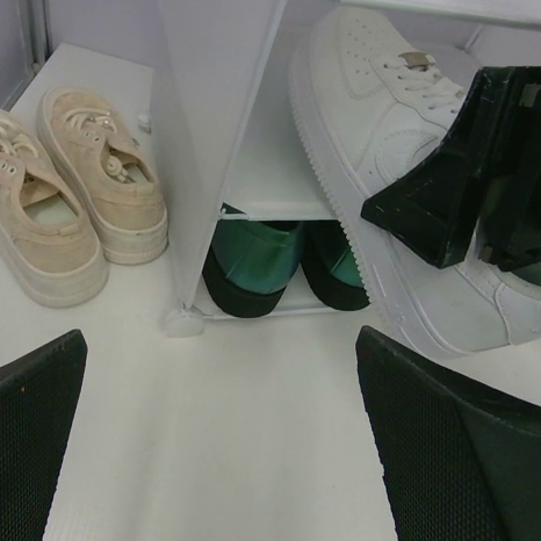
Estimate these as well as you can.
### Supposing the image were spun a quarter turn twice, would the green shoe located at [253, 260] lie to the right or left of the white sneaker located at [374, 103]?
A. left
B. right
B

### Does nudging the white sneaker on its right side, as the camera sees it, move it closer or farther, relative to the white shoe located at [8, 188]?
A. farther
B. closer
B

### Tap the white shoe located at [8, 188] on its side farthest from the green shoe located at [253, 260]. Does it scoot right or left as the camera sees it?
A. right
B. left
A

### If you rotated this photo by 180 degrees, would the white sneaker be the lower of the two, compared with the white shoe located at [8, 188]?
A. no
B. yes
B

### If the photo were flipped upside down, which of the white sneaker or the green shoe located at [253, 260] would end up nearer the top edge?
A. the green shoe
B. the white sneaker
A

